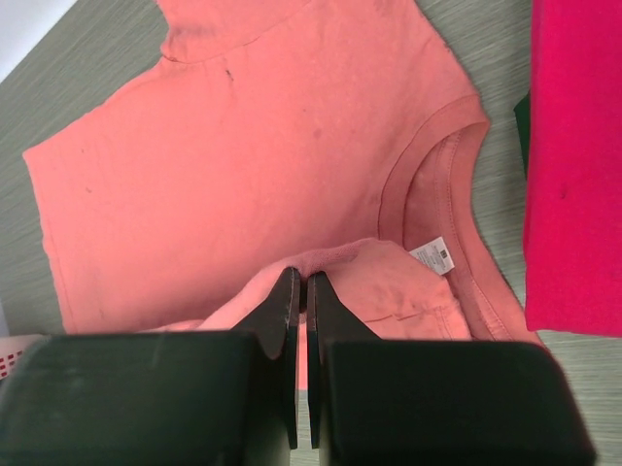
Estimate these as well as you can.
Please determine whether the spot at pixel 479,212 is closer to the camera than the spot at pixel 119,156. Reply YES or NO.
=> YES
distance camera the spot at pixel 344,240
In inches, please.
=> Estimated at 13.0 inches.
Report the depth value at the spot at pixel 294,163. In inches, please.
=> 13.6 inches from the camera.
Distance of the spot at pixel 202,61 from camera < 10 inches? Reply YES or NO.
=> NO
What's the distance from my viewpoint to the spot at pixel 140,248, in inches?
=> The spot at pixel 140,248 sits about 18.7 inches away.
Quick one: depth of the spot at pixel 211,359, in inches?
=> 1.3 inches from the camera.
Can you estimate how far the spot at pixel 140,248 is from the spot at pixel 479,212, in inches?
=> It comes to 15.5 inches.
